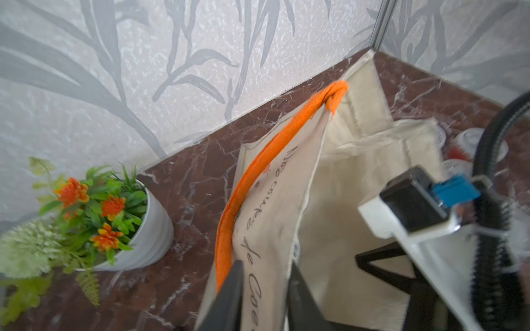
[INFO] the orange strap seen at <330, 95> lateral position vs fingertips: Right: 0.05m
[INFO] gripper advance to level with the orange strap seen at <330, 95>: 0.08m
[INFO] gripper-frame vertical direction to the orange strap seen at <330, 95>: Up
